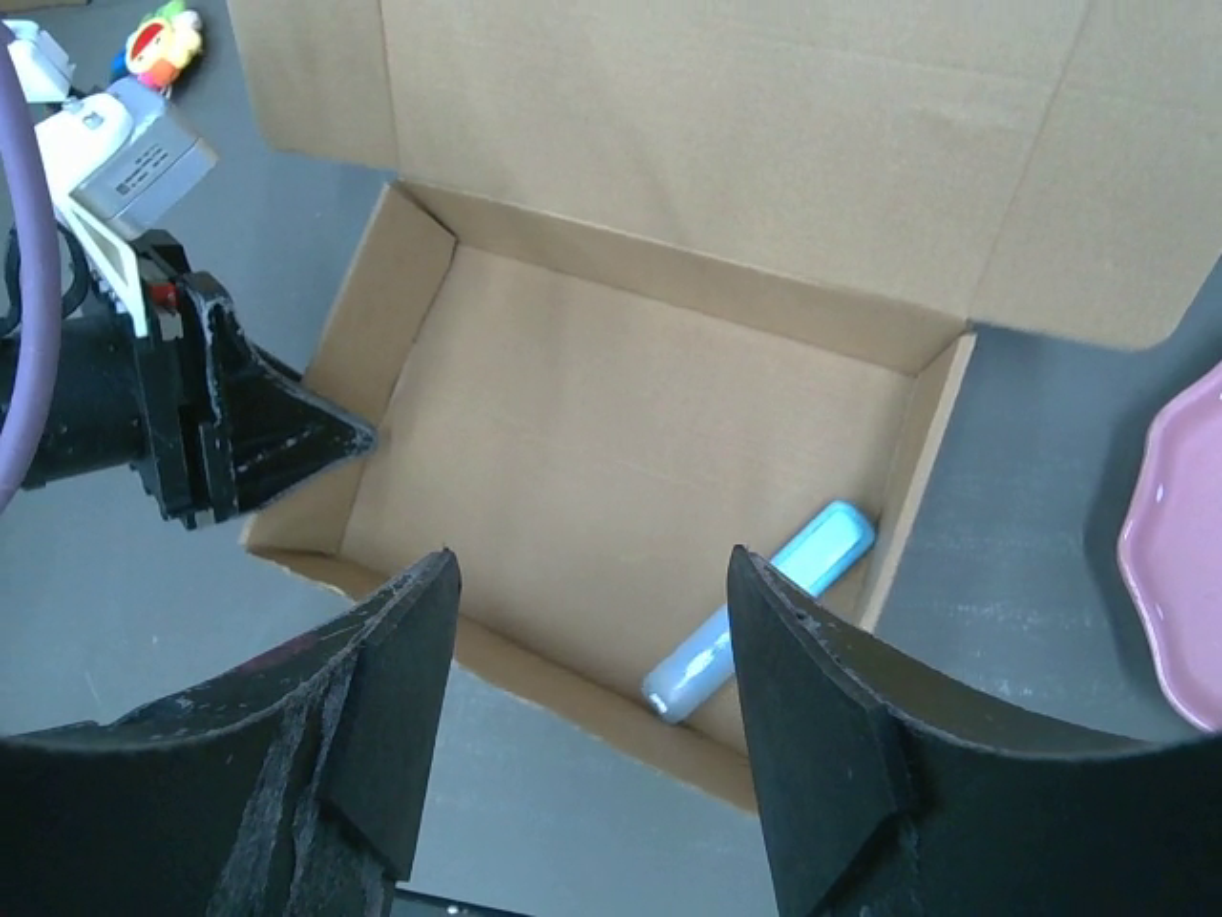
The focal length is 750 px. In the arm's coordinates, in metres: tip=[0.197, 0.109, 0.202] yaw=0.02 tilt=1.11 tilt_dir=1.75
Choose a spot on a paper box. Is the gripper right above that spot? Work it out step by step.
Paper box: at (680, 262)
Spot straight below the gripper: (728, 598)
Gap right in the picture: about -0.008 m
Gap up in the picture: about 0.135 m
Picture right, in the arm's axes = (cos(yaw), sin(yaw)) = (cos(0.02), sin(0.02)) = (1.000, 0.020)
Picture up, in the arm's axes = (-sin(yaw), cos(yaw)) = (-0.020, 1.000)
Move = gap right * picture right + gap up * picture up = -0.008 * (1.000, 0.020) + 0.135 * (-0.020, 1.000) = (-0.011, 0.135) m
Goal = tip + move = (0.197, 0.109) + (-0.011, 0.135) = (0.186, 0.244) m
Length of the move = sqrt((-0.011)^2 + 0.135^2) = 0.135 m
Lined up (within 0.02 m)? 0.135 >= 0.02, so no
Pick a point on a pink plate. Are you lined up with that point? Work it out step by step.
Pink plate: at (1169, 553)
Spot straight below the gripper: (728, 598)
Gap right in the picture: about 0.164 m
Gap up in the picture: about 0.015 m
Picture right, in the arm's axes = (cos(yaw), sin(yaw)) = (cos(0.02), sin(0.02)) = (1.000, 0.020)
Picture up, in the arm's axes = (-sin(yaw), cos(yaw)) = (-0.020, 1.000)
Move = gap right * picture right + gap up * picture up = 0.164 * (1.000, 0.020) + 0.015 * (-0.020, 1.000) = (0.164, 0.018) m
Goal = tip + move = (0.197, 0.109) + (0.164, 0.018) = (0.361, 0.127) m
Length of the move = sqrt(0.164^2 + 0.018^2) = 0.165 m
Lined up (within 0.02 m)? 0.165 >= 0.02, so no
